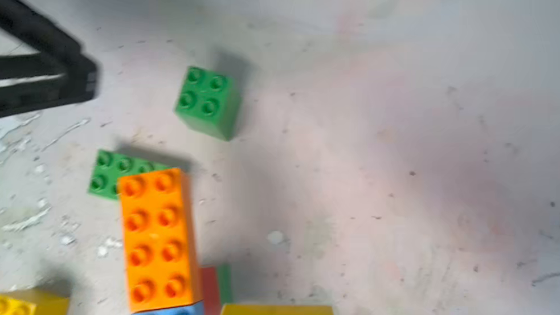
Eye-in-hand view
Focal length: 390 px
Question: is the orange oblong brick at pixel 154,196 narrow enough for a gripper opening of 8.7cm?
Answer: yep

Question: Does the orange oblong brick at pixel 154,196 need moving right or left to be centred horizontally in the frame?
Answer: right

